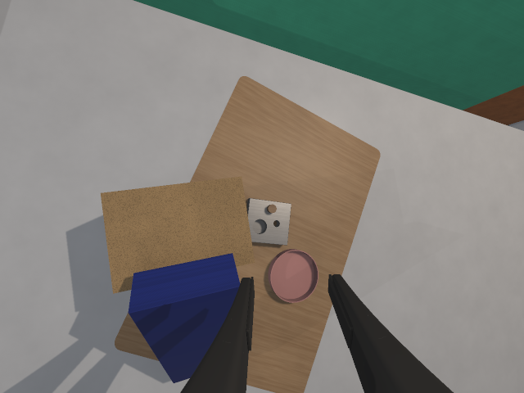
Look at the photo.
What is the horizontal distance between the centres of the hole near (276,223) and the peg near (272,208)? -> roughly 2.4 cm
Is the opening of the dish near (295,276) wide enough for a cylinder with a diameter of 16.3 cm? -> no
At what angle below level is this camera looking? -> roughly 75°
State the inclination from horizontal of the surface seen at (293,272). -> roughly 0°
